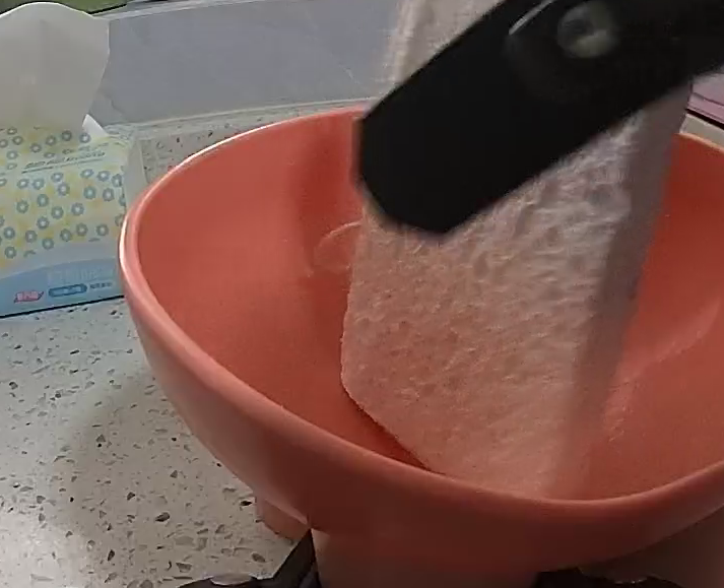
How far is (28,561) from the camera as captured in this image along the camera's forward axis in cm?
17.0

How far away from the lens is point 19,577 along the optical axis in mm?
166

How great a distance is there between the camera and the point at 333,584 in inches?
4.43

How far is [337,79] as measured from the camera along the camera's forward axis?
37.8 centimetres

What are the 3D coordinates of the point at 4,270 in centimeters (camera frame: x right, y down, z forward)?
(-14.2, -1.2, 27.7)

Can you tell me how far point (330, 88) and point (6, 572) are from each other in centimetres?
28.4

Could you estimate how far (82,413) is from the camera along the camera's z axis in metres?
0.228

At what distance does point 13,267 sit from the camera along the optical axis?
277mm

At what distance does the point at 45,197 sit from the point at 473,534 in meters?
0.241

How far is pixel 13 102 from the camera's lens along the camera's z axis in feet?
0.898

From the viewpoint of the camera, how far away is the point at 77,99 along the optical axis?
285mm

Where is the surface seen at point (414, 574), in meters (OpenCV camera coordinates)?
(0.007, 0.039, 0.100)

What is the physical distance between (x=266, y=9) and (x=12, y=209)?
16.3 centimetres

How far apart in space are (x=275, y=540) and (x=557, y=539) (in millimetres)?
110

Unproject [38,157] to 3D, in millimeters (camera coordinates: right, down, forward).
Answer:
(-131, -56, 283)

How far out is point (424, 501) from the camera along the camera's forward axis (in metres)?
0.080
